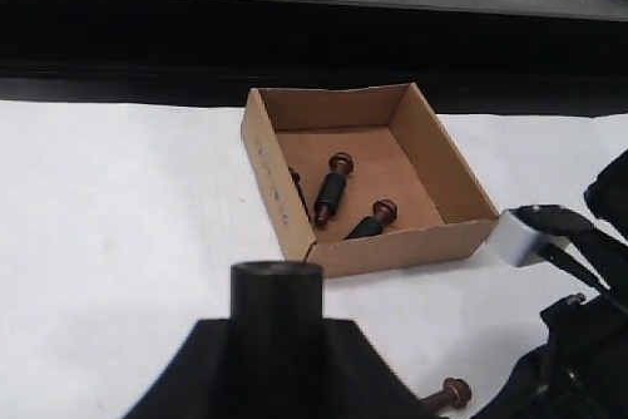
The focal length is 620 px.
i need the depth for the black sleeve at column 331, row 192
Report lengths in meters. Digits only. 0.47
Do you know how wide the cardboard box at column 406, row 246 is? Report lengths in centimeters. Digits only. 16
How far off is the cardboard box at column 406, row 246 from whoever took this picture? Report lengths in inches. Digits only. 17
